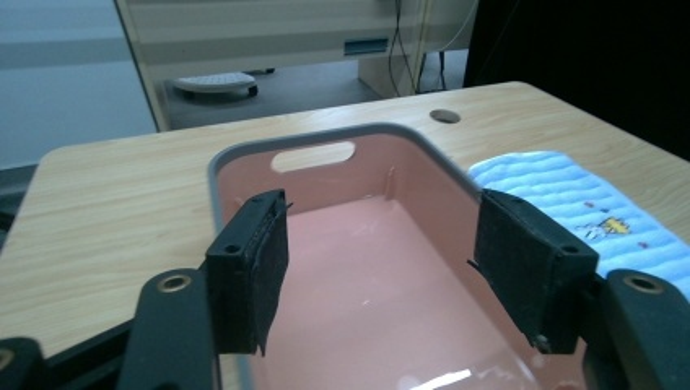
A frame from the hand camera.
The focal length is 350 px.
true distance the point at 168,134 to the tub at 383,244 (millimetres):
340
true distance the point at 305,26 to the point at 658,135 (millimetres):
1210
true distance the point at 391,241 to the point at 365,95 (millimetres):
1750
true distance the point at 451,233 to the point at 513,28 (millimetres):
1283
